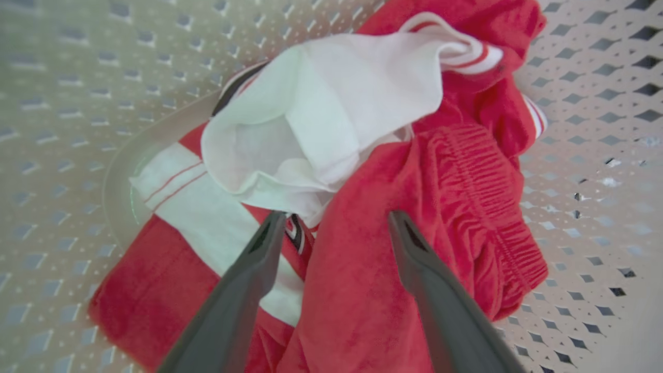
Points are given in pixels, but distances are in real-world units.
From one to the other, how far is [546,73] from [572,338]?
0.15 m

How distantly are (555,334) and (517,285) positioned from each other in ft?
0.20

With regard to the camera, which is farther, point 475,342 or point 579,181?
point 579,181

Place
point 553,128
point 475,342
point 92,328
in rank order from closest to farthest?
point 475,342
point 92,328
point 553,128

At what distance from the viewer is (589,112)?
12.6 cm

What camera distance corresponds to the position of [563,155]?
0.15m

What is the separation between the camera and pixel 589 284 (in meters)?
0.14

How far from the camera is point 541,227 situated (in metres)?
0.17

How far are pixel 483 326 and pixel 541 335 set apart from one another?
14.8cm

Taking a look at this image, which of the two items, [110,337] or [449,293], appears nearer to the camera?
[449,293]

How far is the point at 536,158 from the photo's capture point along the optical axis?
0.533 ft

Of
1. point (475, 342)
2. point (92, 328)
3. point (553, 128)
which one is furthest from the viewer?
point (553, 128)

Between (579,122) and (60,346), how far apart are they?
0.27 metres

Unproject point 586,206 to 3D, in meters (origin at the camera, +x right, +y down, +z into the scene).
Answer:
(0.156, 0.016, 0.146)

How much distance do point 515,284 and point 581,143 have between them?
0.09 m

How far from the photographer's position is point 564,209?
0.16 metres

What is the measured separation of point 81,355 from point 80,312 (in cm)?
1.8

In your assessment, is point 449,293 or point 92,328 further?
point 92,328

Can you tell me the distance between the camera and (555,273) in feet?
0.53

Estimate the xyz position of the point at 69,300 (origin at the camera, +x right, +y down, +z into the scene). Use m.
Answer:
(-0.110, 0.051, 0.102)

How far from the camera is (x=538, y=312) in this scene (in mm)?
157

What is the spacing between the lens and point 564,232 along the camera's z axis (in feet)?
0.52

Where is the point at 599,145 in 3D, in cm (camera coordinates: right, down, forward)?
(14.7, -1.9, 13.0)
